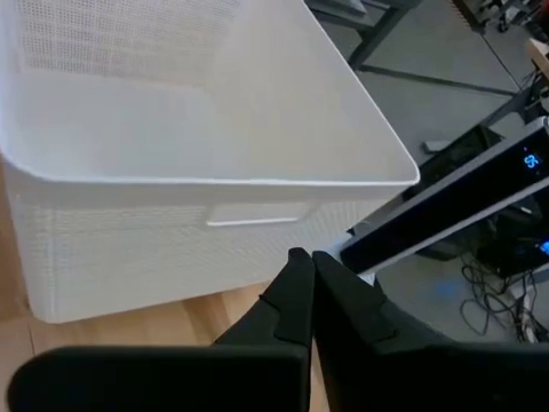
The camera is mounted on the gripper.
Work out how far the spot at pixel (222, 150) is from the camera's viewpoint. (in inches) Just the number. 19.4
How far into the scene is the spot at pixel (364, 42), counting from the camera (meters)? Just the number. 1.832
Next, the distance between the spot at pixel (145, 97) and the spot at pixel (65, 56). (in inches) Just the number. 3.8
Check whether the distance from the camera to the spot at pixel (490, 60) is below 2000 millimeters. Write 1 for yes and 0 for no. 0
